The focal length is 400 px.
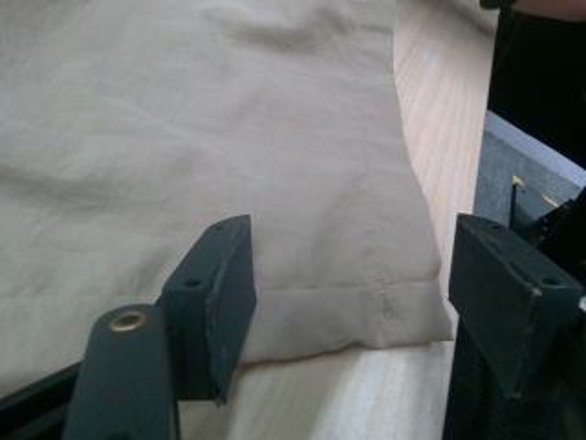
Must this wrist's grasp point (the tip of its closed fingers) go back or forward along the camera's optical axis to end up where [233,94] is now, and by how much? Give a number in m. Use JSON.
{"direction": "forward", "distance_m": 0.043}

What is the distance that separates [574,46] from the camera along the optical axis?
0.265m

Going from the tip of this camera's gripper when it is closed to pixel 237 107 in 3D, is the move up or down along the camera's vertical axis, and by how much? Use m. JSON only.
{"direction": "up", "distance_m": 0.050}

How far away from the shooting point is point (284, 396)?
0.345 feet

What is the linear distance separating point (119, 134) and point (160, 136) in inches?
0.45

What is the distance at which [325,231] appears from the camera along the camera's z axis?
0.135 meters

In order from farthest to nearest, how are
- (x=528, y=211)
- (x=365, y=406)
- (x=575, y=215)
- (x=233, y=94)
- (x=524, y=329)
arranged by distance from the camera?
(x=528, y=211) > (x=575, y=215) > (x=233, y=94) > (x=365, y=406) > (x=524, y=329)

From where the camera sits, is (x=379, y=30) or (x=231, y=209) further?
(x=379, y=30)

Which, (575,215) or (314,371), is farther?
(575,215)

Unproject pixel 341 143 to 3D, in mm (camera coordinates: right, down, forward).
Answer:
(20, -31, 163)

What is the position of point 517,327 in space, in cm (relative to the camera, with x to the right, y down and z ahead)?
(4.1, 2.0, 7.1)

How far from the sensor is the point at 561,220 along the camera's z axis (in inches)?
13.06

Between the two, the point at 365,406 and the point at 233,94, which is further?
the point at 233,94

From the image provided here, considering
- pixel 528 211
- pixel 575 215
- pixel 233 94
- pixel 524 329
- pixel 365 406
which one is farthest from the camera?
pixel 528 211

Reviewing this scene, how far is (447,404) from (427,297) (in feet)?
0.114

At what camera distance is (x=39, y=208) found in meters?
0.093

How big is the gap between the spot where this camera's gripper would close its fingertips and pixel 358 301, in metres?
0.022

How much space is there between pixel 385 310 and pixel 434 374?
2.4 cm

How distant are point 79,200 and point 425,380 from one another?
107 mm

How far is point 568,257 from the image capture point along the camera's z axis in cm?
33.2

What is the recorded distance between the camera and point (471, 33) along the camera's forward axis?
0.874 ft

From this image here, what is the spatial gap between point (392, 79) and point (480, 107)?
0.059 meters

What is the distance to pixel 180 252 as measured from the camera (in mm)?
99

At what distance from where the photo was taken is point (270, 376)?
0.107 metres

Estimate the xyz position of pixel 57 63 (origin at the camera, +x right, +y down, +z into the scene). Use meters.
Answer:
(-0.067, -0.045, 0.116)

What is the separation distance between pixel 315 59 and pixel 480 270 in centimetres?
13.7

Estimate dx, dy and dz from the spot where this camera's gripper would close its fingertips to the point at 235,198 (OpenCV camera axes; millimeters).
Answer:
(-33, -14, 4)
